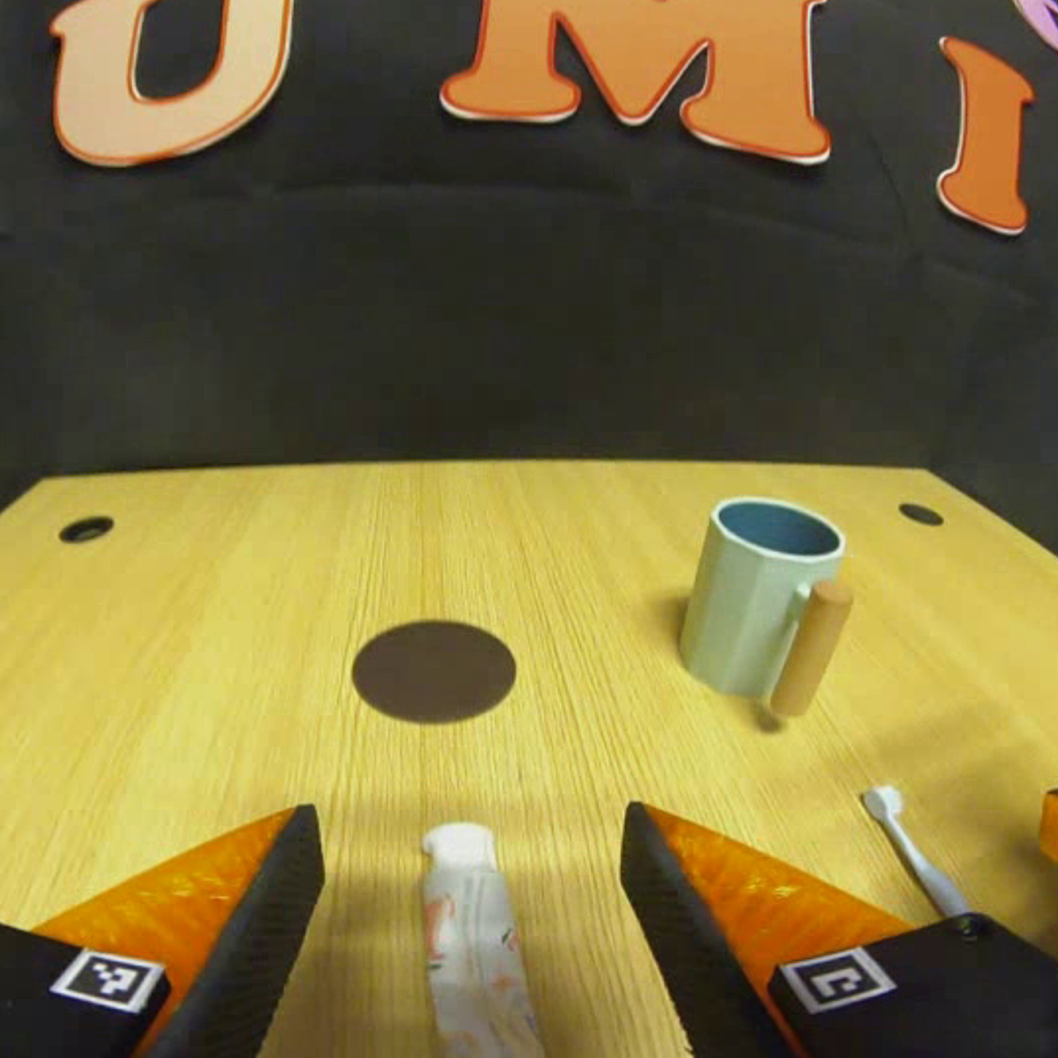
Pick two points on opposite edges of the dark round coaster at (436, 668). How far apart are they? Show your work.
Actual size ≈ 9.9 cm
Edge pixels: (351, 671), (515, 671)
Size in pixels = 515 - 351 = 164 px
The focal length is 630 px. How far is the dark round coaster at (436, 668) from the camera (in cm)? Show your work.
Distance from the camera = focal length * actual size / size in pixels = 630 * 9.9 / 164 = 38.0 cm
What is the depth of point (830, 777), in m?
0.272
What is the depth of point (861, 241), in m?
0.517
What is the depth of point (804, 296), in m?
0.575
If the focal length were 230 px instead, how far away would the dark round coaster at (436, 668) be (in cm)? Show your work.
Distance from the camera = focal length * actual size / size in pixels = 230 * 9.9 / 164 = 13.9 cm
